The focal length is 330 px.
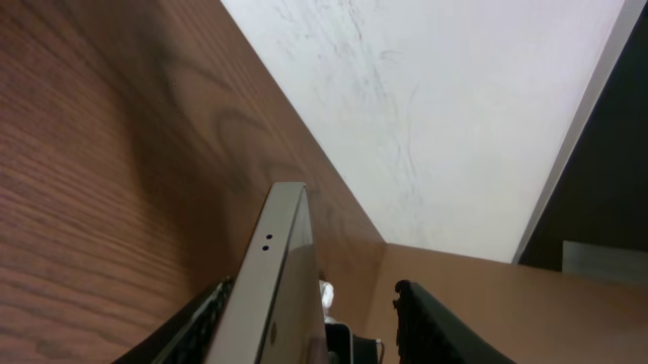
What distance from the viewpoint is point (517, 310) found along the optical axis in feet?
2.75

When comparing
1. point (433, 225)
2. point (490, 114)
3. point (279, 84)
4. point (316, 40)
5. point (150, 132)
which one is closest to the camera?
point (150, 132)

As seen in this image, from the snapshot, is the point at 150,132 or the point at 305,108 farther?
the point at 305,108

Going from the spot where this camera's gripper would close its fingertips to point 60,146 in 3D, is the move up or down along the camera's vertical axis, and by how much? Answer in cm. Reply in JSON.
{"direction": "up", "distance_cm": 6.0}

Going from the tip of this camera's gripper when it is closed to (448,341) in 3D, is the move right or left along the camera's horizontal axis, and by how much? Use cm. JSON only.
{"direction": "right", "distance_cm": 2.3}

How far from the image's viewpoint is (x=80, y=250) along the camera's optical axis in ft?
0.82

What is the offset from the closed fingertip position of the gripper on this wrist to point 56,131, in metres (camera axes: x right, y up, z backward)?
(-0.188, 0.069, -0.132)

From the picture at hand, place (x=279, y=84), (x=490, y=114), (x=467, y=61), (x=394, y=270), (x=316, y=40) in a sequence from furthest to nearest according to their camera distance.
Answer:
1. (x=394, y=270)
2. (x=279, y=84)
3. (x=490, y=114)
4. (x=316, y=40)
5. (x=467, y=61)

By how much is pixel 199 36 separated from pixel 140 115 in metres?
0.11

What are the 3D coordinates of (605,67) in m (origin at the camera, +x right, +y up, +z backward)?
(0.260, 0.108, -0.303)

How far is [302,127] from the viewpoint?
532 millimetres

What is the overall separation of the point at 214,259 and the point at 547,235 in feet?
2.18

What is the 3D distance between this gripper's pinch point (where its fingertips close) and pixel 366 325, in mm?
964

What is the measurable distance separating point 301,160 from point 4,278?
1.252ft

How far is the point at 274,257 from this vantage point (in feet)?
0.24

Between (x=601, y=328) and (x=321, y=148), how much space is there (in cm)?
78.1

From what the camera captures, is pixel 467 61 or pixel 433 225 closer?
pixel 467 61

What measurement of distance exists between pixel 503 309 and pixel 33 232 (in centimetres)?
96.3

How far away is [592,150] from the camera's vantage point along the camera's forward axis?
16.43 inches

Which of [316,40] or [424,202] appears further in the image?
[424,202]

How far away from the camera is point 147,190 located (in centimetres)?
29.6

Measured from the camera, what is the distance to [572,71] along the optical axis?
0.32 meters

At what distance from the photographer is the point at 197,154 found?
344 mm

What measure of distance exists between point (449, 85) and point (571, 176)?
0.27 metres

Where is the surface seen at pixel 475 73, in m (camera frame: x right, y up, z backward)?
(0.158, 0.116, -0.348)

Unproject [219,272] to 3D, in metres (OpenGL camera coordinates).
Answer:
(-0.128, -0.108, -0.392)

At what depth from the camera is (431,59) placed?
0.35 metres
